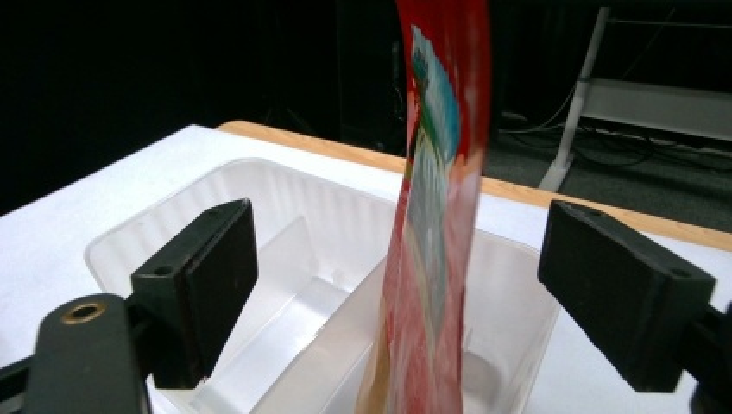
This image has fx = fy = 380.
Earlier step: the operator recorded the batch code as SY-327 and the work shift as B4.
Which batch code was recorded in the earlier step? The recorded batch code was SY-327.
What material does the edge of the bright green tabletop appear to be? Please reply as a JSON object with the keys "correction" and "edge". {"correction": "The tabletop is white, not bright green.", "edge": "It looks like light brown wood."}
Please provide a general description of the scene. A glossy red item with a blue, green and white design stands upright in view between two black gripper pads. Behind and beneath it, a translucent divided container rests on a white tabletop. The background is dark, with a pale metal frame and some cables on the floor at the right.
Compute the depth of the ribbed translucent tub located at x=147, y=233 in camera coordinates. about 0.242m
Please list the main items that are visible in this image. Red glossy packet, translucent container, table, black gripper pads, metal stand, cables.
